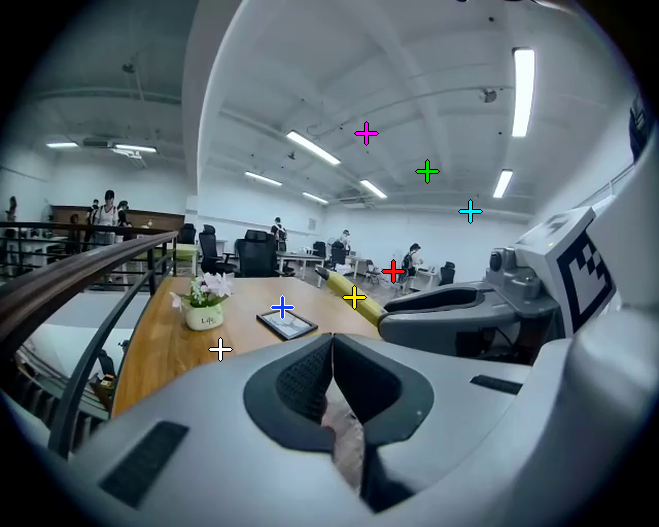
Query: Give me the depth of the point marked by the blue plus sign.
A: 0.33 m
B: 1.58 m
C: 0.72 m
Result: C
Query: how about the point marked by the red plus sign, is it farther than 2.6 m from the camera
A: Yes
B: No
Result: A
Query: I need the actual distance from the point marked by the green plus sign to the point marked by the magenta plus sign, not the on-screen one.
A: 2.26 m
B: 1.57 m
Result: A
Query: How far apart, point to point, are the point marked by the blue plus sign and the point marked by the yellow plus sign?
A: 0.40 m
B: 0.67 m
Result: B
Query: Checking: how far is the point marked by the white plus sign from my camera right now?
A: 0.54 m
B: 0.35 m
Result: B
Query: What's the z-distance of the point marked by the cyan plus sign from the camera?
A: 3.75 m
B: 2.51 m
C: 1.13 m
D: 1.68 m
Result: A
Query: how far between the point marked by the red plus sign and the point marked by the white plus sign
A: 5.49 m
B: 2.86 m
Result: A
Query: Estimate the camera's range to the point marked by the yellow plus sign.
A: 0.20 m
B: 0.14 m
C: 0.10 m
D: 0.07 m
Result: B
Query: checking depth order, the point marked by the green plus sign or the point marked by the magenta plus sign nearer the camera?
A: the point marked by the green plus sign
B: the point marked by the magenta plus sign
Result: B
